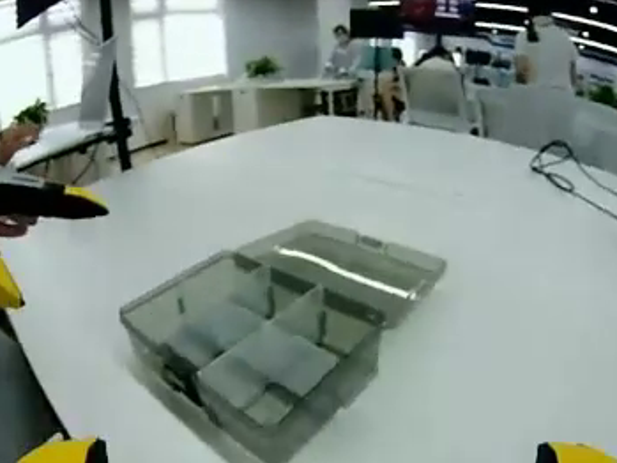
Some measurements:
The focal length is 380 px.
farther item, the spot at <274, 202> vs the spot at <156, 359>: spot at <274, 202>
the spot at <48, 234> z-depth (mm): 521
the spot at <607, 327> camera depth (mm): 269
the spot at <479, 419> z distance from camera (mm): 204
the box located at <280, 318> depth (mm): 234
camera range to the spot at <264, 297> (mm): 298
